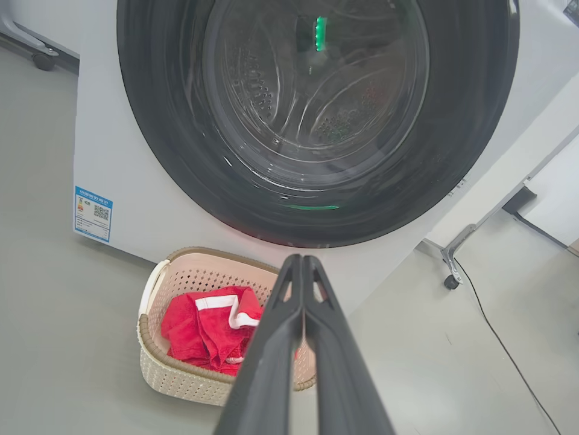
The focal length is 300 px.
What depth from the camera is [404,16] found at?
0.292 meters

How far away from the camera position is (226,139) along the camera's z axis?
364mm

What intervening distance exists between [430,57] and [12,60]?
101.8cm

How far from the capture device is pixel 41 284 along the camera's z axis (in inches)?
17.60

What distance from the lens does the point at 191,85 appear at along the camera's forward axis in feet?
1.031

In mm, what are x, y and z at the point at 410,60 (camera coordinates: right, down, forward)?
(132, -172, 315)

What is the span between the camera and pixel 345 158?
1.264 feet

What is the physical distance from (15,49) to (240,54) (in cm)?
88.5

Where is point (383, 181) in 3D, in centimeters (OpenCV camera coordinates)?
(11.8, -4.5, 36.9)

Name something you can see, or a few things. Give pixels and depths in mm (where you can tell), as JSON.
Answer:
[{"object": "glass", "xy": [321, 102]}, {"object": "black cable", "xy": [490, 327]}, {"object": "clothes", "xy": [206, 330], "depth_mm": 414}]

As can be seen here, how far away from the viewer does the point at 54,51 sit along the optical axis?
2.598ft

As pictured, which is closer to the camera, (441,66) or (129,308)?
(441,66)

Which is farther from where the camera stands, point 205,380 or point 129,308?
point 129,308

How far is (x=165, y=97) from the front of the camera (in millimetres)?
305

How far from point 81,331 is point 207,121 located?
1.174 ft

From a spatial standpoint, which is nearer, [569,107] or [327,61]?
[327,61]

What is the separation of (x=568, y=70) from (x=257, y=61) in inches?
13.81

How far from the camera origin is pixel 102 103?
1.219 ft
